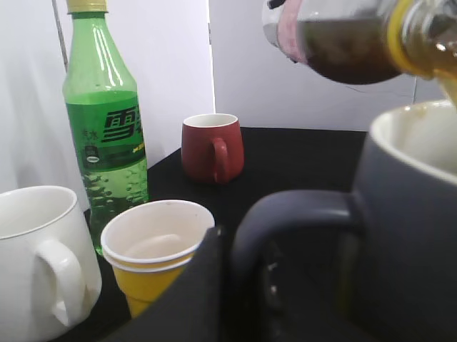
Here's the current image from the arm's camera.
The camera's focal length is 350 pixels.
the green soda bottle z distance from camera: 29.4 cm
range to the reddish-brown mug at (211, 149): 46.1 cm
the white mug at (39, 257) camera depth: 24.1 cm
true width of the reddish-brown mug at (211, 149): 8.7 cm
the white mug at (39, 257) → the green soda bottle at (108, 121) length: 11.5 cm
